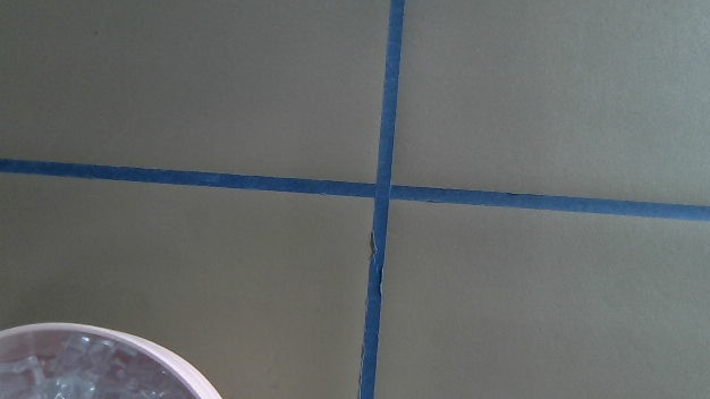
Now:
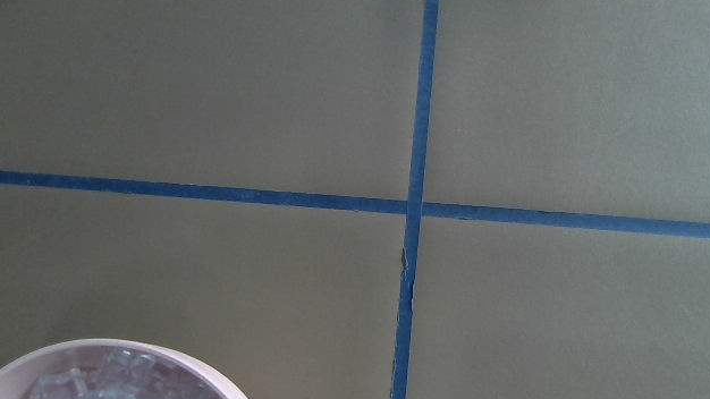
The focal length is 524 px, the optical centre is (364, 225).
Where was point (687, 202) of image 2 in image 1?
[654, 183]
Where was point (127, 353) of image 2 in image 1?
[86, 339]
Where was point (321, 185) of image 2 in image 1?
[288, 168]
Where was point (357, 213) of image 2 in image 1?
[325, 197]
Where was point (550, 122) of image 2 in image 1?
[518, 104]
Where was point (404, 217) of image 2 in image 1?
[372, 200]
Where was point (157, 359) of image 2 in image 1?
[117, 345]
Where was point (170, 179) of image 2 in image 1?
[133, 163]
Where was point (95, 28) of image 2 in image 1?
[54, 9]
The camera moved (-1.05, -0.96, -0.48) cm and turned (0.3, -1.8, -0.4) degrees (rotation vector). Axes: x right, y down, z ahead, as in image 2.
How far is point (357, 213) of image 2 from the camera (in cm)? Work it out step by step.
Same point in image 1: (325, 197)
Lens distortion: small
With the camera's turn undone = (325, 197) rotated by (-0.3, 1.8, 0.4) degrees = (342, 200)
Shift in x = 342 - 357 = -15 px
Pixels from centre = 342 - 364 = -22 px
Depth = (focal length * move right - pixels from centre * move ahead) / shift = (524 * (-1.05) - (-22) * (-0.48)) / (-15) = (-550.2 - 10.56) / (-15) = -560.76 / (-15) = 37.4 cm
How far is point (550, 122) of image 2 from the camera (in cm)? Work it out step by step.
Same point in image 1: (518, 104)
Lens distortion: small
With the camera's turn undone = (518, 104) rotated by (-0.3, 1.8, 0.4) degrees = (537, 107)
Shift in y = 107 - 122 = -15 px
Pixels from centre = 107 - 225 = -118 px
Depth = (focal length * move down - pixels from centre * move ahead) / shift = (524 * (-0.96) - (-118) * (-0.48)) / (-15) = (-503.04 - 56.64) / (-15) = -559.68 / (-15) = 37.3 cm
